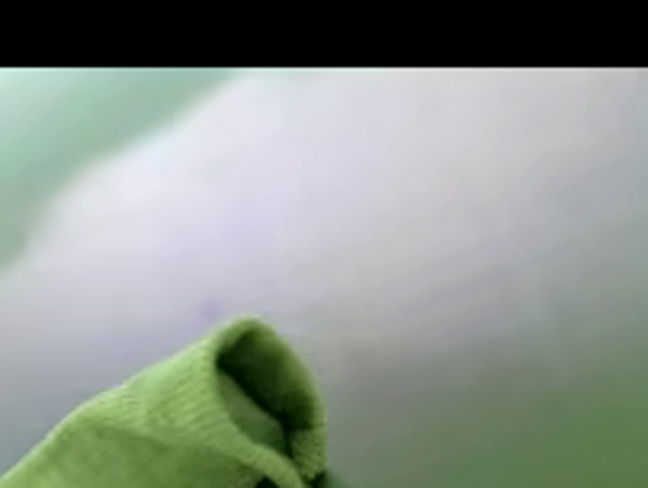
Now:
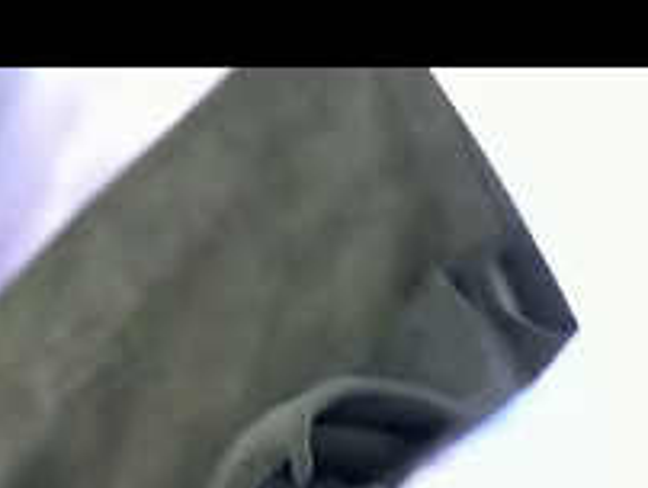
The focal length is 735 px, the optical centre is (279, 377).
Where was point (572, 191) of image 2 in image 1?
out of view
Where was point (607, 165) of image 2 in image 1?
out of view
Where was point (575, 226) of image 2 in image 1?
out of view
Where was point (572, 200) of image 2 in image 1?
out of view
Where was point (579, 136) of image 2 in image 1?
out of view
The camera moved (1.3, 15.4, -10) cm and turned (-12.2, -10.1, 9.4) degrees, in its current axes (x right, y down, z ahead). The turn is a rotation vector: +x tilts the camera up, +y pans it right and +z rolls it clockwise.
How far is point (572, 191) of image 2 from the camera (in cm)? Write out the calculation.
Match in image 1: out of view, so can't triangulate
Depth ≈ 33.8 cm
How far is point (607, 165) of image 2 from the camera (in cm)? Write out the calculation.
Match in image 1: out of view, so can't triangulate
Depth ≈ 33.2 cm
